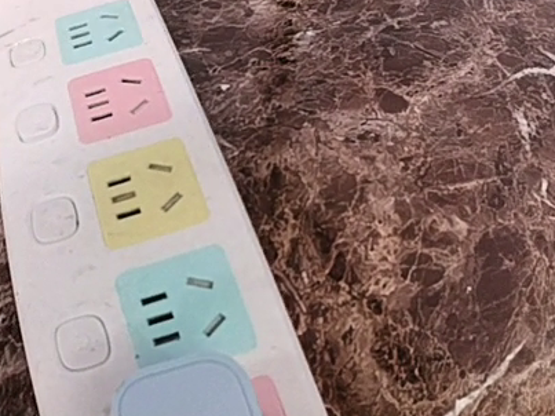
How far is it from the spot at pixel 409,35 over to the spot at pixel 59,215 (centimetres)? -> 20.7 cm
Roughly how far is the spot at pixel 296,134 from the spot at pixel 298,6 in the actual scene (centimetres)? -> 9.1 cm
What's the depth of the spot at pixel 298,6 in this frame (centimetres)? -> 24.7 cm
the depth at the spot at pixel 354,288 (centimetres)? -> 17.3 cm
Farther one, the spot at pixel 72,310 or the spot at pixel 296,134? -> The spot at pixel 296,134
How much distance separates the camera from the spot at pixel 409,35 (centimetres)? -> 24.8 cm
